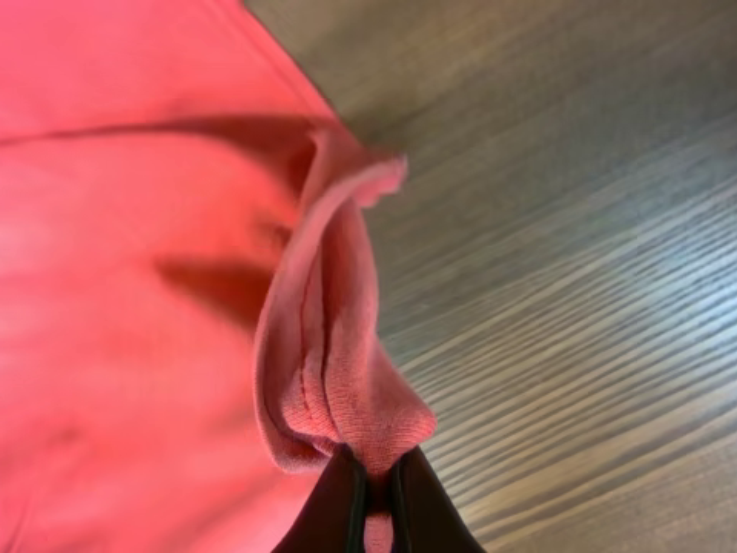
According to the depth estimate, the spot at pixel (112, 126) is 26 centimeters from the camera.
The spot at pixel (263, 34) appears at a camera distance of 24 centimeters.
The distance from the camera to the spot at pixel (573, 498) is 31 centimeters.
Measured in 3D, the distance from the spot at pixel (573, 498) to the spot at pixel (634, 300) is 14 centimeters.
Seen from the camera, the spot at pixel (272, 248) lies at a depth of 26 centimeters.
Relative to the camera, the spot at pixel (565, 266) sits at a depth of 27 centimeters.
